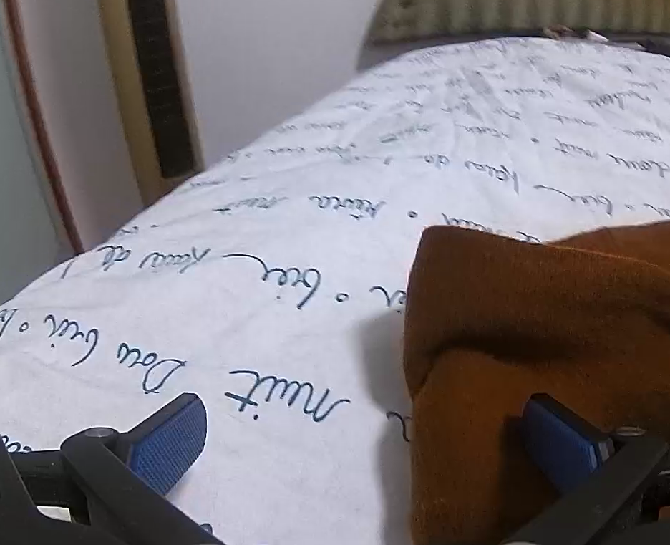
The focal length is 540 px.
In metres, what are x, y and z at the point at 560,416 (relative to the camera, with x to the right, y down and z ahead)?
(0.051, 0.033, 0.112)

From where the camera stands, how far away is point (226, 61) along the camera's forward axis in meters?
1.05

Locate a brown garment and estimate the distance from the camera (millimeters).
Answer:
(658, 340), 145 millimeters

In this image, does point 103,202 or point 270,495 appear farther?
point 103,202

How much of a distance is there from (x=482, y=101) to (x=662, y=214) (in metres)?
0.22

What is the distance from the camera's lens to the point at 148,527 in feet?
0.22

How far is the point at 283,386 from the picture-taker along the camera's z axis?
199 millimetres

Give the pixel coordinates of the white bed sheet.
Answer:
(299,197)

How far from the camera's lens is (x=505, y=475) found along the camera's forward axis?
0.428 feet

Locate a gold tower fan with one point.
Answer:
[137,8]

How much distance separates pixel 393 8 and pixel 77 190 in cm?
79.1

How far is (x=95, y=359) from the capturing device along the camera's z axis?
0.21 meters

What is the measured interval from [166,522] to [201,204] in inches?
11.34

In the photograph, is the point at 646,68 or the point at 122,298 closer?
the point at 122,298

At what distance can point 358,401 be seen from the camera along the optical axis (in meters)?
0.19

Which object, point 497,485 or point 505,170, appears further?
point 505,170

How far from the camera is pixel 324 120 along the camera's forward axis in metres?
0.49

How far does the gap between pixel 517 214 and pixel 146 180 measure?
775 millimetres

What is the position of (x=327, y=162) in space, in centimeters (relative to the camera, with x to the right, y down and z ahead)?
(-0.6, -7.6, 36.6)

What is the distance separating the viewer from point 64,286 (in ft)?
0.83
